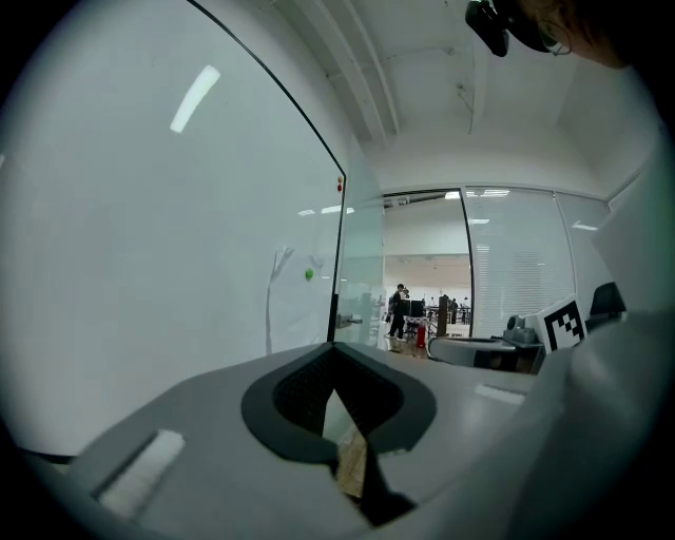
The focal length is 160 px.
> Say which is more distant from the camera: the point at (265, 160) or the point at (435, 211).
the point at (435, 211)
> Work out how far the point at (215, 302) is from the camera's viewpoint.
228 millimeters
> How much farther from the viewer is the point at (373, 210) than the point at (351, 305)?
434 millimeters
